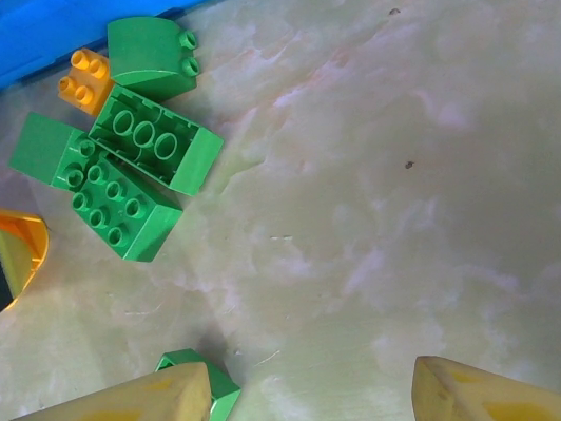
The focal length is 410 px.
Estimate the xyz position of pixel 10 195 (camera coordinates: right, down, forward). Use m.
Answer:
(-0.172, -0.009, 0.270)

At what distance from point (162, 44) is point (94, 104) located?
0.050 meters

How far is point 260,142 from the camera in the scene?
0.198 m

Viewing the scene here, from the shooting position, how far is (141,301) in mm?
211

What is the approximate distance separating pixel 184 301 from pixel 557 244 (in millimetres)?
160

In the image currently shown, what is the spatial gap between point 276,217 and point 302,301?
0.128ft

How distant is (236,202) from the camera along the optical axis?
19.8cm

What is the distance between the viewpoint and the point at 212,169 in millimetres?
207

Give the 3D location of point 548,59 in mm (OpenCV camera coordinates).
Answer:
(103, -58, 152)

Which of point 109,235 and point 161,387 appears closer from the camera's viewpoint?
point 161,387

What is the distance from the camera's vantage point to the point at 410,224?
16.2cm

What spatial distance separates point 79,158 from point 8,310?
110 millimetres

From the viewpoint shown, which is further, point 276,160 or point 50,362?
point 50,362

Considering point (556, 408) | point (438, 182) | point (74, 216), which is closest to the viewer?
point (556, 408)

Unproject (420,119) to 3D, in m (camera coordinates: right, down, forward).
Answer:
(0.058, -0.038, 0.168)

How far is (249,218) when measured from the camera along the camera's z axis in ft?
0.635

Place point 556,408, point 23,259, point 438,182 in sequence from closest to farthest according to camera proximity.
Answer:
point 556,408 → point 438,182 → point 23,259

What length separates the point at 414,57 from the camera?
17.4 cm

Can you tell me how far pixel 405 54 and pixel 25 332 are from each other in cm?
25.3

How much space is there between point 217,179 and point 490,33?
0.447 feet

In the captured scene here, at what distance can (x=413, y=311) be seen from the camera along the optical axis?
0.511 ft

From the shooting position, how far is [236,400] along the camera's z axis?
179mm

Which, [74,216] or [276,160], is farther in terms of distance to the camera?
[74,216]
